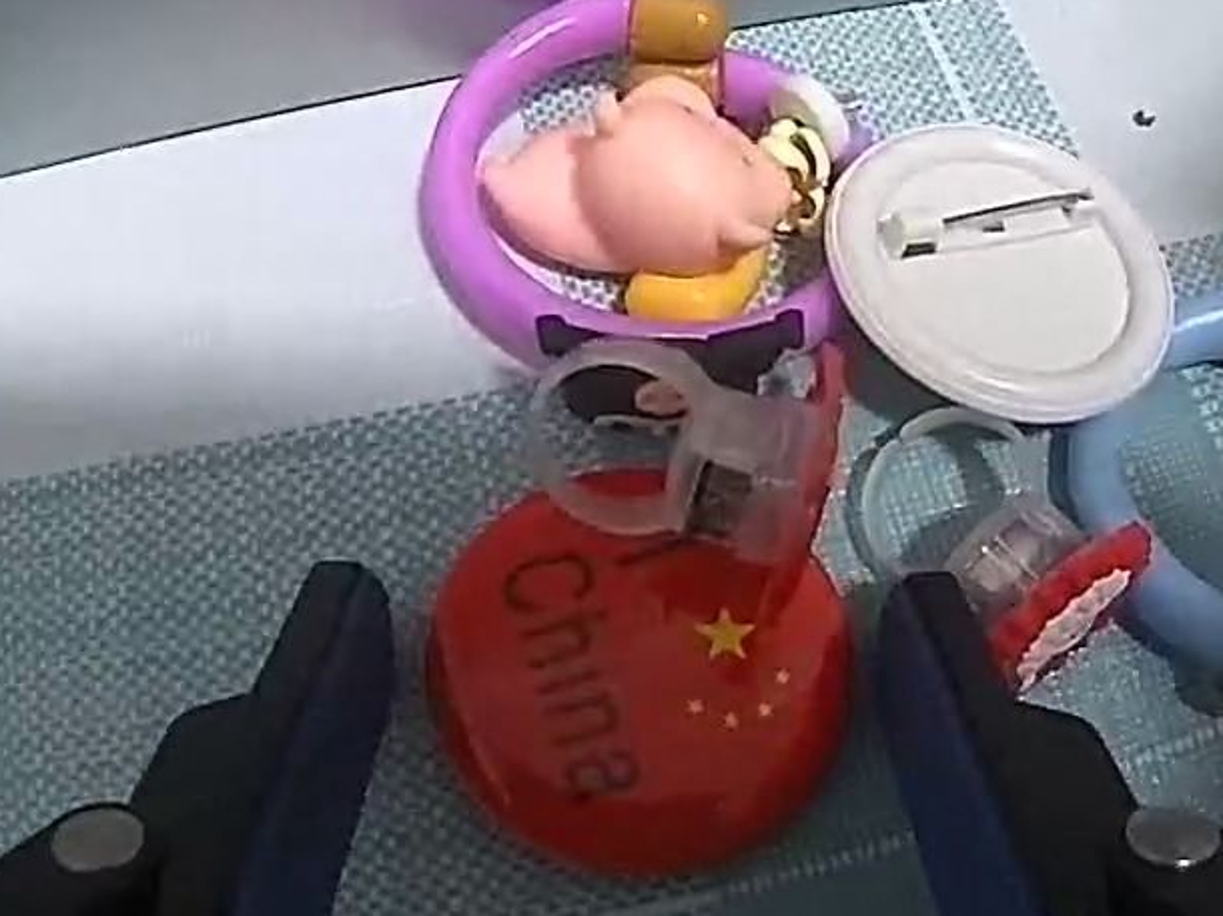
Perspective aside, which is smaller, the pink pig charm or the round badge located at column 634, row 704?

the pink pig charm

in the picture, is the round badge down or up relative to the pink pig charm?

down

